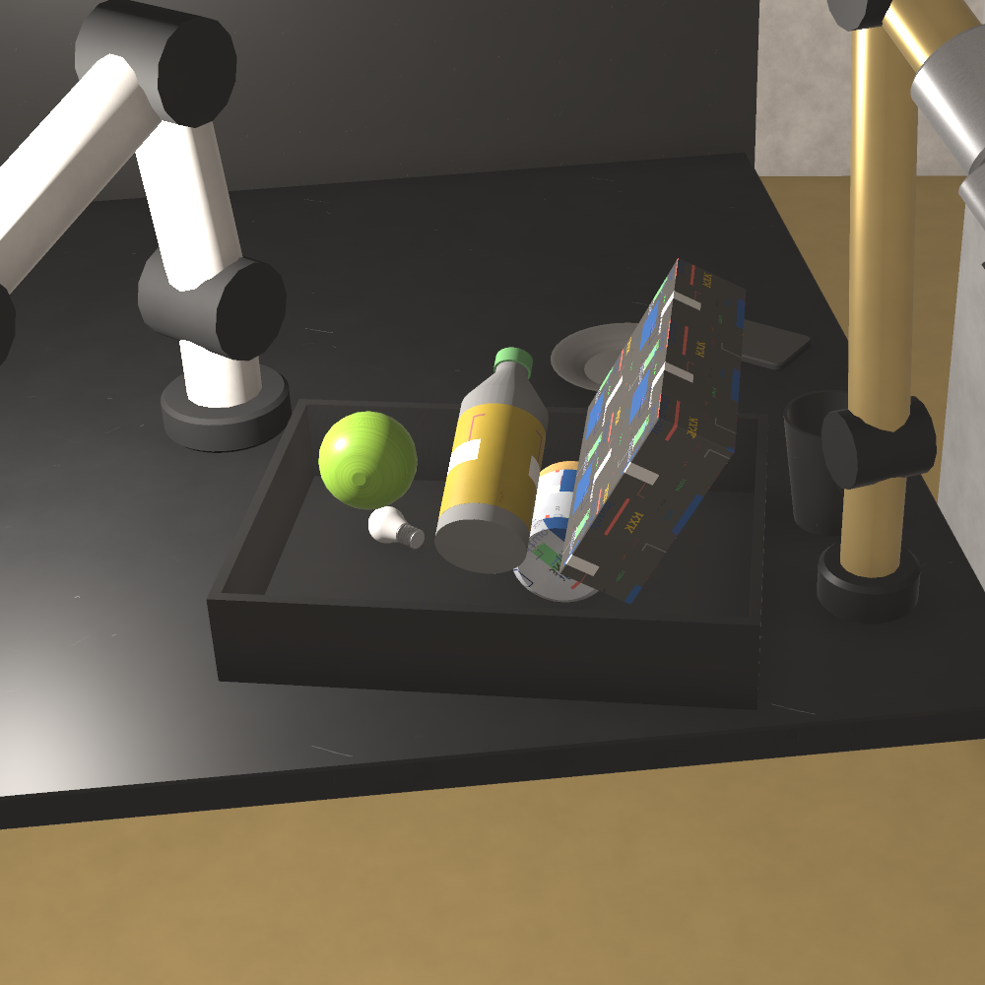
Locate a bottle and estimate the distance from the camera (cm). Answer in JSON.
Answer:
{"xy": [493, 470], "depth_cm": 142.9}

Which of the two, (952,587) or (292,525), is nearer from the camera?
(952,587)

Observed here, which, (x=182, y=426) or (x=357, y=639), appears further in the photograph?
(x=182, y=426)

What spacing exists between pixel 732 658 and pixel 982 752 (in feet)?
3.917

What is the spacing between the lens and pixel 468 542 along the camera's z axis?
1427 mm

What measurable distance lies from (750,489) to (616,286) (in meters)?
0.425

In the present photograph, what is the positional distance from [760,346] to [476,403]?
0.455m

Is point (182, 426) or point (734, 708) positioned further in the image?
point (182, 426)

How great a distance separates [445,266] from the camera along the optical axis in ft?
6.681

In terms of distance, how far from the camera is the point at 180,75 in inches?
60.05

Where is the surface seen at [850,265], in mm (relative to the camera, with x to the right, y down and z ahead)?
(252, -160, 1349)

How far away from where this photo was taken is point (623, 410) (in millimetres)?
1423

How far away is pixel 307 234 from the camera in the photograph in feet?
6.961

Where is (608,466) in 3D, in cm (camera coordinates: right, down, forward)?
(8.4, -1.9, 139.3)

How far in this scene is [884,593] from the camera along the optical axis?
4.721 feet

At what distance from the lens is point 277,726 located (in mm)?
1385

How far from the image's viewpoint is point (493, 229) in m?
2.114

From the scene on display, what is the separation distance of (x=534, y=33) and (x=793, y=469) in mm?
823
